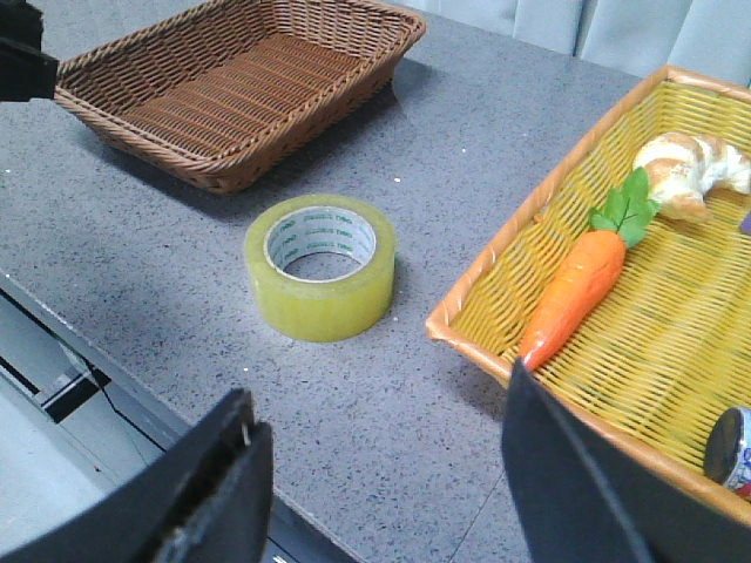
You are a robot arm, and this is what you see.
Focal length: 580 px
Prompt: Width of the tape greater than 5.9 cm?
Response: yes

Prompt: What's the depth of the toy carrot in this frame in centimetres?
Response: 40.6

